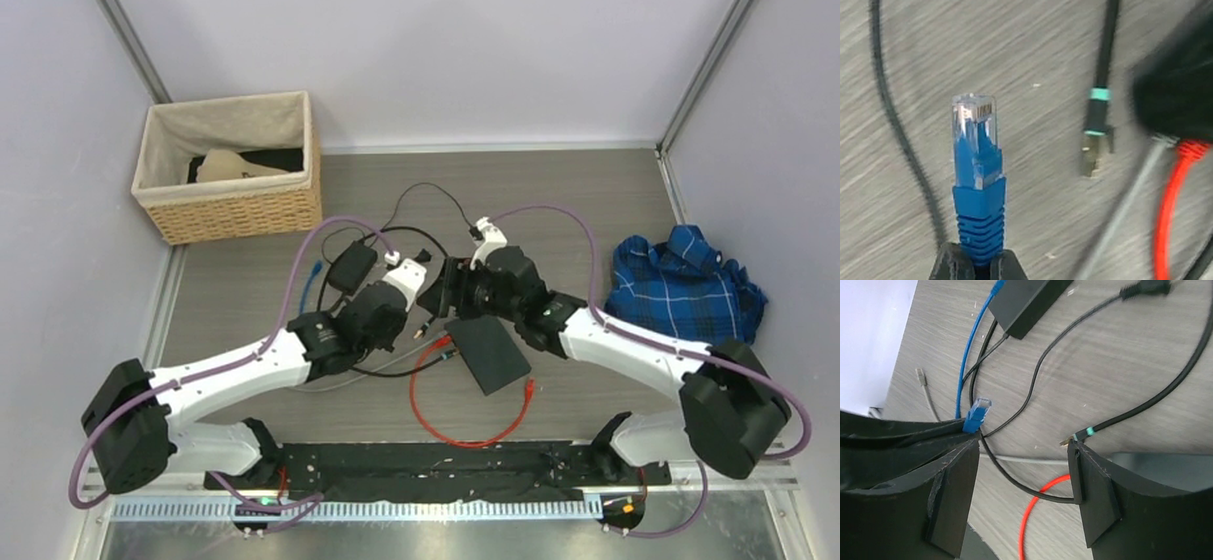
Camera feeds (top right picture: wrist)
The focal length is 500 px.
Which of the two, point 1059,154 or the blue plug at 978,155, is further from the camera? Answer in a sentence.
Looking at point 1059,154 and the blue plug at 978,155, the one further back is point 1059,154.
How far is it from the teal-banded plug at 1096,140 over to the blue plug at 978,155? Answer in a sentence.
The direct distance between the teal-banded plug at 1096,140 and the blue plug at 978,155 works out to 125mm.
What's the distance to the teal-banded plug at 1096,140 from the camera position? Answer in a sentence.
The teal-banded plug at 1096,140 appears at a camera distance of 237mm.
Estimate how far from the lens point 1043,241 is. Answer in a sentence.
The depth of point 1043,241 is 246mm.
